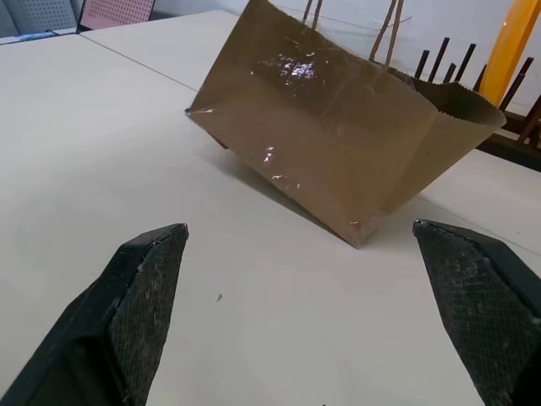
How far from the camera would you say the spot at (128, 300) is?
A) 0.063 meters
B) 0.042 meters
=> A
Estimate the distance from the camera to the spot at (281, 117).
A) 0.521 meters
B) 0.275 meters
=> B
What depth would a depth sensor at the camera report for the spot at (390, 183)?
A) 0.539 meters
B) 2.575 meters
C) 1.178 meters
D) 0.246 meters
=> D
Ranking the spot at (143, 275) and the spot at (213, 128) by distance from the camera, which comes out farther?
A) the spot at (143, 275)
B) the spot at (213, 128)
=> B
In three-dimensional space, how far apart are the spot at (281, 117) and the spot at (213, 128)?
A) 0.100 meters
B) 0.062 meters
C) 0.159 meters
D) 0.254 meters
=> B
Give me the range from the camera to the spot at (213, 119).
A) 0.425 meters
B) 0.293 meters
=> B
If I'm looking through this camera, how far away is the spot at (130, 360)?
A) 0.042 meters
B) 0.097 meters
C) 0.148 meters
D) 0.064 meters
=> D
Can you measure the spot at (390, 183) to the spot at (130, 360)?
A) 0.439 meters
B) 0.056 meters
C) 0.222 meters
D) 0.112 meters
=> C
